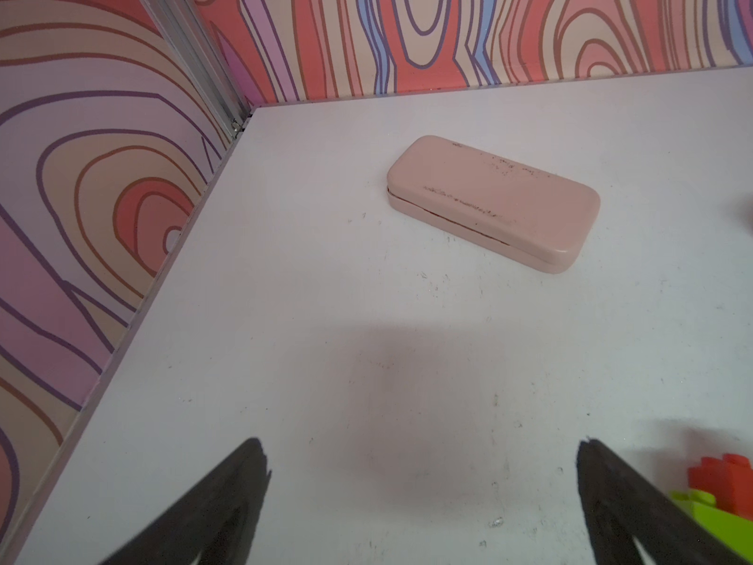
How far apart are the fingertips and the lime green brick located at (752, 540) (inches)? Round it.
Answer: 6 inches
